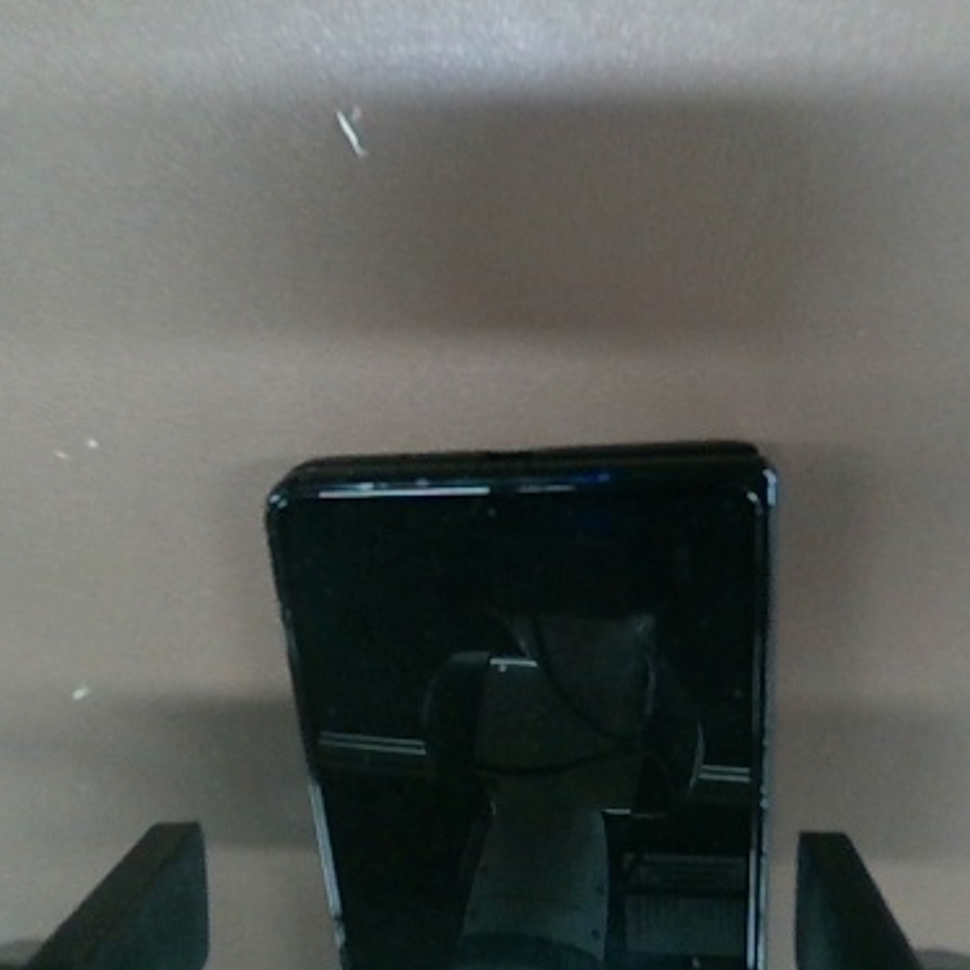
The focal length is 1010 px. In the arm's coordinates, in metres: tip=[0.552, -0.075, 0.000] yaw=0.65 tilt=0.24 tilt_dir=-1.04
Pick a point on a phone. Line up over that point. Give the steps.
Phone: at (530, 758)
Going straight down, the gripper lands at: (511, 854)
Error right in the picture ≈ 0.004 m
Error up in the picture ≈ 0.022 m
Picture right, in the arm's axes = (cos(yaw), sin(yaw)) = (cos(0.65), sin(0.65)) = (0.796, 0.605)
Picture up, in the arm's axes = (-sin(yaw), cos(yaw)) = (-0.605, 0.796)
Move = error right × picture right + error up × picture up = 0.004 × (0.796, 0.605) + 0.022 × (-0.605, 0.796) = (-0.010, 0.020) m
Target = tip + move = (0.552, -0.075) + (-0.010, 0.020) = (0.542, -0.055) m
Length of the move = √((-0.010)² + 0.020²) = 0.022 m
Lined up before the move (within 0.02 m)? 0.022 ≥ 0.02, so no
